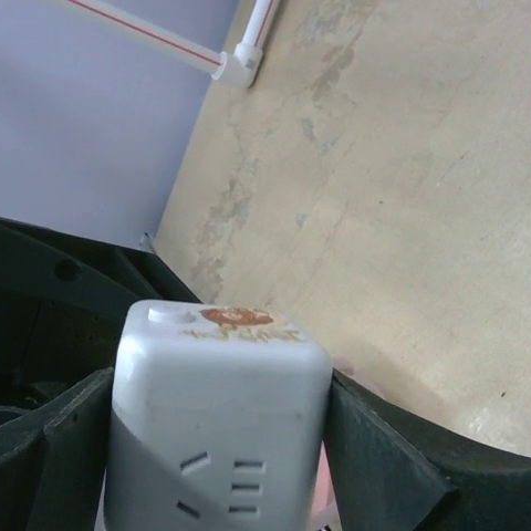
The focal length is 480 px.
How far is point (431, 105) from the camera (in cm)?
34.8
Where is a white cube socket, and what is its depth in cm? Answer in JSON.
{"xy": [222, 381], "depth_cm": 10.8}
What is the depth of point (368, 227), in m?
0.381
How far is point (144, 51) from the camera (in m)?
0.672
